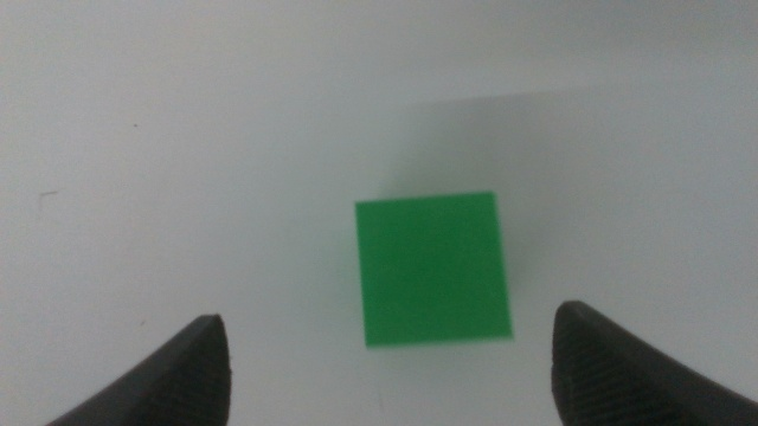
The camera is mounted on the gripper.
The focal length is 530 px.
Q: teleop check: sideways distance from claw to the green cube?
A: Right 14 millimetres
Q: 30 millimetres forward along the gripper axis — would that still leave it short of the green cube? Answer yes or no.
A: Yes
